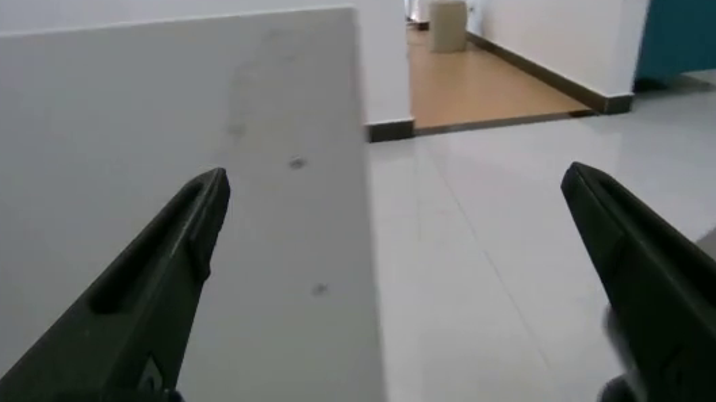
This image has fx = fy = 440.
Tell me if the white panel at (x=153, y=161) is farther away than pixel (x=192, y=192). Yes
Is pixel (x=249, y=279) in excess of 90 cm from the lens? No
